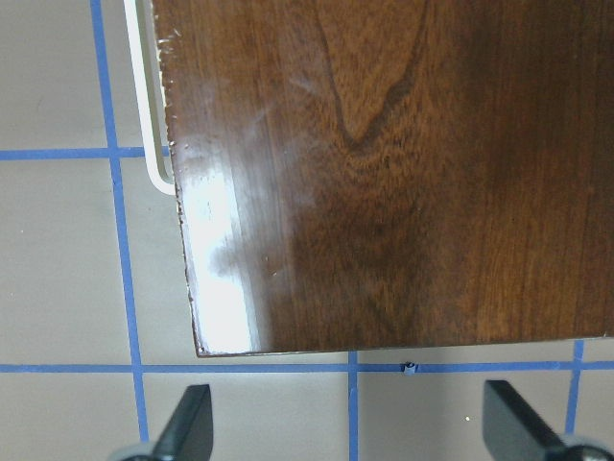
Operator: Report the horizontal and vertical correction that brings the gripper in line with the white bar handle @ (160, 178). Answer in a sentence.
Robot: Depth aside, aligning with the white bar handle @ (160, 178) needs a move of 11.3 cm left and 7.8 cm up.
Operator: how far in front of the tool tip is the white bar handle @ (160, 178), along the approach
Answer in a sentence.
Robot: Along the gripper's pointing direction, the white bar handle @ (160, 178) lies ahead of the fingertips by 14.5 cm.
